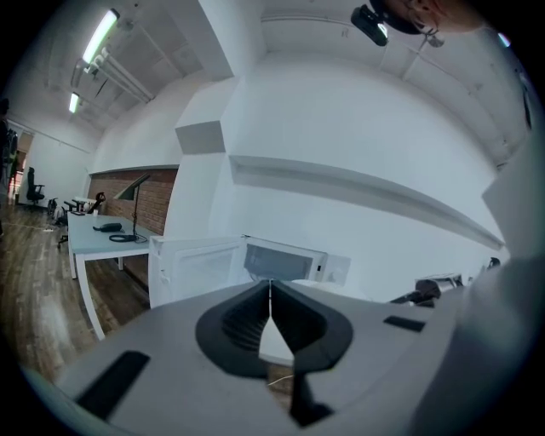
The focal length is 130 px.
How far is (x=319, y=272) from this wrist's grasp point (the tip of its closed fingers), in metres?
0.421

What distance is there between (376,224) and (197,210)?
1.179 metres

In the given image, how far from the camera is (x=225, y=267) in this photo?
0.419 metres

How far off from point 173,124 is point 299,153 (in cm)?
133.7

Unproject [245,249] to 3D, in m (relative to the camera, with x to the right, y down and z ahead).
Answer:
(-0.110, 0.131, 0.514)

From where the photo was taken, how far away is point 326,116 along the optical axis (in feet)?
2.270

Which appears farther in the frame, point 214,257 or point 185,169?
point 185,169

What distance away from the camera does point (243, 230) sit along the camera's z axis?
2.819 feet

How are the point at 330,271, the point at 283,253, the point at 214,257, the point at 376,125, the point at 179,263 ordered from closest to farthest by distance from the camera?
1. the point at 179,263
2. the point at 214,257
3. the point at 330,271
4. the point at 283,253
5. the point at 376,125

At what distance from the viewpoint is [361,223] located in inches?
29.60

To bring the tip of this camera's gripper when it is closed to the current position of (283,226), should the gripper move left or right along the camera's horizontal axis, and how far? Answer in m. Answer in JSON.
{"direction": "right", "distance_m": 0.062}

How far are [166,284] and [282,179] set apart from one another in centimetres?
82.1

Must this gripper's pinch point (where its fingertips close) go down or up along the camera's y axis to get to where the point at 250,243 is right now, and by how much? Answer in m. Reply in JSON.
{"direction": "down", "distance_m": 0.048}

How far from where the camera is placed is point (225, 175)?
0.779m

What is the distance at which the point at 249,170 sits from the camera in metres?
0.896

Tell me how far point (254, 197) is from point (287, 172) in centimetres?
28.6

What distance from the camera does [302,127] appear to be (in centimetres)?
70.8

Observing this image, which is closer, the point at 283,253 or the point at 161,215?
the point at 283,253

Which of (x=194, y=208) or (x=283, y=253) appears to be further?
(x=194, y=208)

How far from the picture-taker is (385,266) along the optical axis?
27.38 inches

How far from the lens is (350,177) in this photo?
0.727m

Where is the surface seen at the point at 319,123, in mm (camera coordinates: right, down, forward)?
(308, -619, 694)

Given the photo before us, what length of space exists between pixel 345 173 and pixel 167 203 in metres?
1.477

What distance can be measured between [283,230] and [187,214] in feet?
2.071

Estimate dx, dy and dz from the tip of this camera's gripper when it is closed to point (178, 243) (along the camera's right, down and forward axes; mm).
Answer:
(-193, -4, 108)

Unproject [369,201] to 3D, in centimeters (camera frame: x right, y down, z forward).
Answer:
(66.3, -11.6, 75.5)

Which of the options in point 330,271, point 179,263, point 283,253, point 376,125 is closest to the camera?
point 179,263
